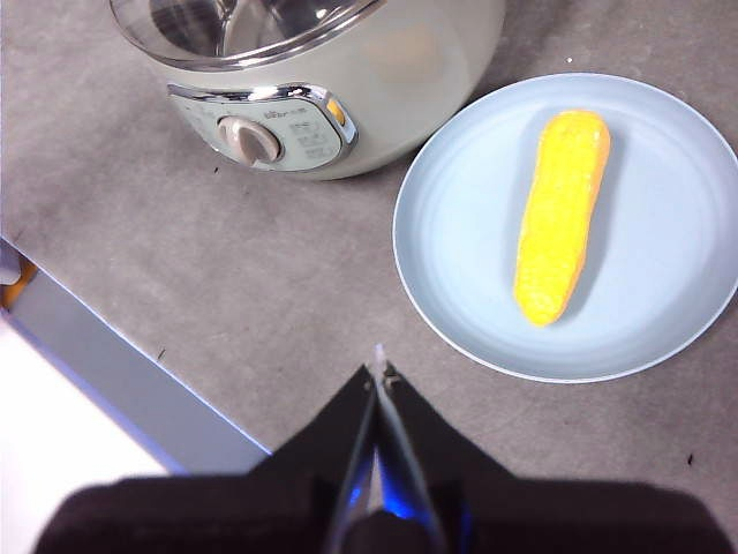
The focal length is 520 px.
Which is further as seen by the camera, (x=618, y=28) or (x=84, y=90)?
(x=84, y=90)

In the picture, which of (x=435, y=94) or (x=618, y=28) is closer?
(x=435, y=94)

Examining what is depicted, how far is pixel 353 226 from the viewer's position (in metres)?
0.379

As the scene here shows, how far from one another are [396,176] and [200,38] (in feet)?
0.547

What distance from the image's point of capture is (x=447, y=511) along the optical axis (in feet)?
0.213

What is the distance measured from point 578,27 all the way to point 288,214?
25.4 centimetres

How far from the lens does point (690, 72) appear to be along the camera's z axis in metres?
0.343

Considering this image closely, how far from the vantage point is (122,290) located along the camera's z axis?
0.422 m

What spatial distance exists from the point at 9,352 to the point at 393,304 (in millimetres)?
338

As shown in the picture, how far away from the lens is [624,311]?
0.299 meters

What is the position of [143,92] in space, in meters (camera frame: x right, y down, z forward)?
(-0.226, -0.175, 0.502)

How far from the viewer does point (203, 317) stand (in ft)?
1.279

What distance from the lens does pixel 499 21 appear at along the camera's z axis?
13.77 inches

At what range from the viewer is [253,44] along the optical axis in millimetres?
403

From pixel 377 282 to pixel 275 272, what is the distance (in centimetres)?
8.1

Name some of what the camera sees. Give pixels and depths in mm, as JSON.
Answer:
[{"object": "plate", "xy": [461, 231], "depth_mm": 347}, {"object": "steamer", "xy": [404, 69], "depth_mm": 301}]

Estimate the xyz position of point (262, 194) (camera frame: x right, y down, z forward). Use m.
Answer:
(-0.093, -0.064, 0.415)

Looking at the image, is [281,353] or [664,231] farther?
[281,353]
